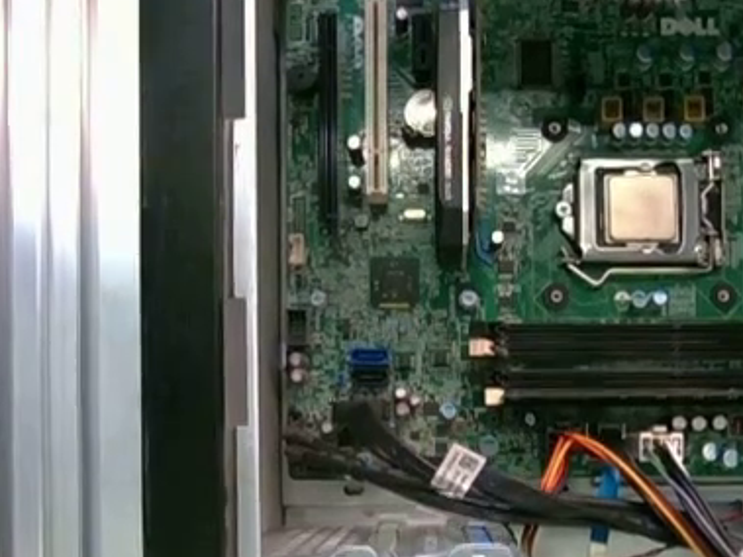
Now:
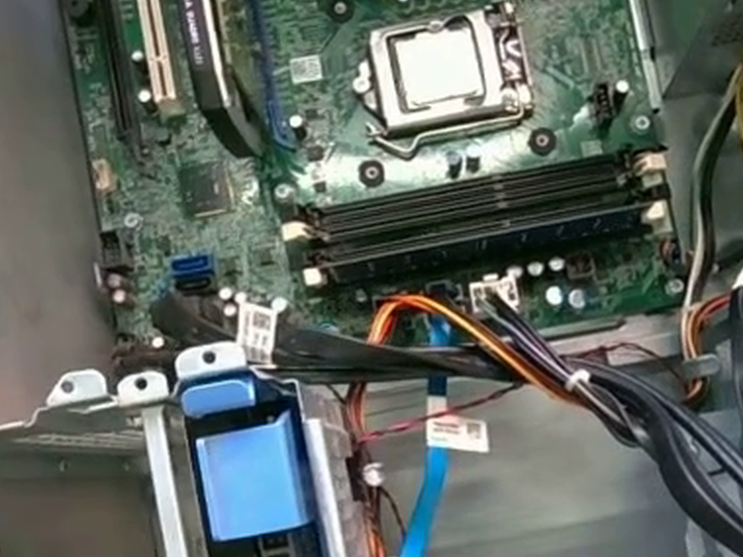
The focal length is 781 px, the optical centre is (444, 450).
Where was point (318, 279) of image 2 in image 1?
[497, 400]
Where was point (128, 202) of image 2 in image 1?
[315, 280]
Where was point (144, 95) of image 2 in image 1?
[353, 181]
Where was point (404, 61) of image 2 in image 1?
[609, 196]
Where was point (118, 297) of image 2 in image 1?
[296, 375]
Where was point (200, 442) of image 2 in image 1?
out of view
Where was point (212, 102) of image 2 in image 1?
[452, 237]
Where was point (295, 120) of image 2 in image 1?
[497, 236]
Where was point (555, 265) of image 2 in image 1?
[718, 424]
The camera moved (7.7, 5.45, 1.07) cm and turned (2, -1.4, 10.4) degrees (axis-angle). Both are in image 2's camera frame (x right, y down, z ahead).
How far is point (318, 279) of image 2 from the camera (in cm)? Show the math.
Match in image 1: (497, 400)
Lens distortion: small
With the camera's turn undone = (497, 400) rotated by (-2, 1.4, -10.4) degrees = (509, 417)
Disparity in x = 509 - 318 = 191 px
Pixels from centre = 509 - 444 = 65 px
Depth = (focal length * move right - pixels from centre * move ahead) / disparity = (781 * 7.7 - 65 * 1.07) / 191 = (6013.7 - 69.55) / 191 = 5944.15 / 191 = 31.1 cm
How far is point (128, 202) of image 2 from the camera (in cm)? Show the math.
Match in image 1: (315, 280)
Lens distortion: small
With the camera's turn undone = (315, 280) rotated by (-2, 1.4, -10.4) degrees = (309, 333)
Disparity in x = 309 - 128 = 181 px
Pixels from centre = 309 - 444 = -135 px
Depth = (focal length * move right - pixels from centre * move ahead) / disparity = (781 * 7.7 - (-135) * 1.07) / 181 = (6013.7 - (-144.45)) / 181 = 6158.15 / 181 = 34.0 cm
